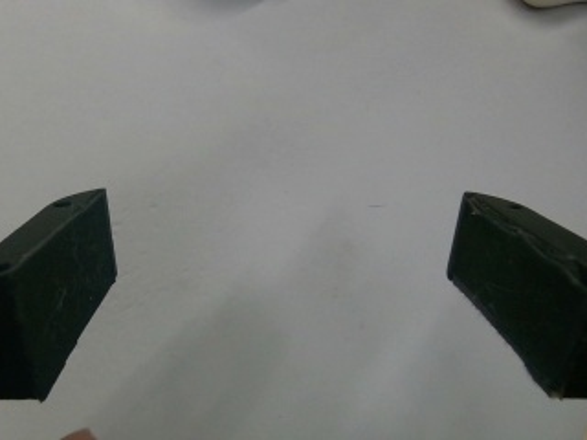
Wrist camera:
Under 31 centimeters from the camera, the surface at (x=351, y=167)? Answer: Yes.
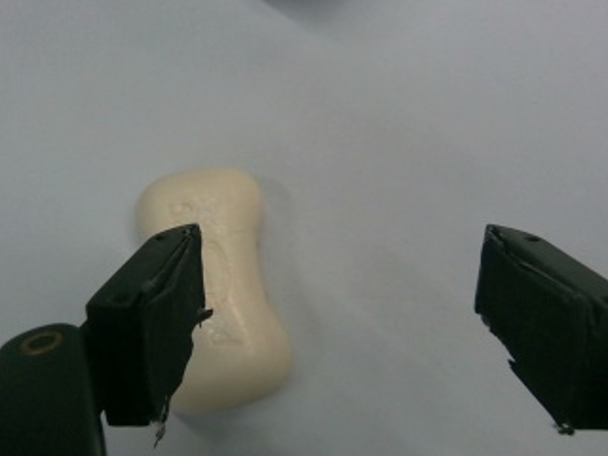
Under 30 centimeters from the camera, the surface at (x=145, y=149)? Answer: Yes.
